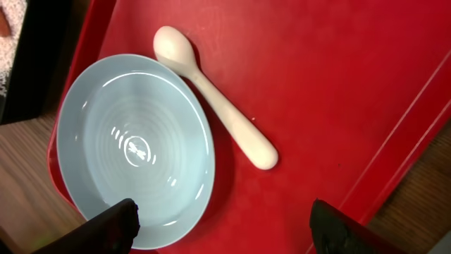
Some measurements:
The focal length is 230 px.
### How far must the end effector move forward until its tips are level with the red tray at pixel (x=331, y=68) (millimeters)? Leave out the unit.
101

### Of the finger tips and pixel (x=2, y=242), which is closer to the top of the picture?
the finger tips

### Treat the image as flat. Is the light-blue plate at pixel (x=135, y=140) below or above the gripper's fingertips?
above

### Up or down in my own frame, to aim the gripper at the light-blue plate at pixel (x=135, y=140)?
down

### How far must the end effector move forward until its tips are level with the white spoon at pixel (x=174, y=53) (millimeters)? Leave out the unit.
137

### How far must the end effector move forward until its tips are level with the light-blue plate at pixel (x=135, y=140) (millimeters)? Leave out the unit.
135

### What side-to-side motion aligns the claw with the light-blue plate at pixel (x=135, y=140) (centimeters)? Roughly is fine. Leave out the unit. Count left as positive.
9

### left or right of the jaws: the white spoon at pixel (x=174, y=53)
left

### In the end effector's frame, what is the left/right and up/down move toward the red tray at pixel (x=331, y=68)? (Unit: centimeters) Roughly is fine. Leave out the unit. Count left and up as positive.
-8, 4

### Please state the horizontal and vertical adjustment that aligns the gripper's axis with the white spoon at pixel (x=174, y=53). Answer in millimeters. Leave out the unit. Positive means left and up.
44, 46

